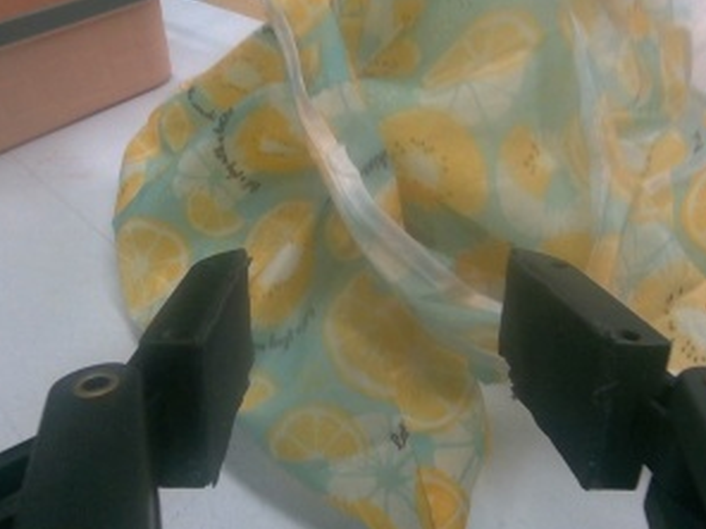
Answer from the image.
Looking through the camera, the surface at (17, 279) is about 0.283 m away.
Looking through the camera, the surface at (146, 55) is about 0.423 m away.
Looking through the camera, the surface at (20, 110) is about 0.368 m away.
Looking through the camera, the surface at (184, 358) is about 0.070 m away.
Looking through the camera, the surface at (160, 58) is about 0.435 m away.
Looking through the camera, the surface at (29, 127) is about 0.380 m away.
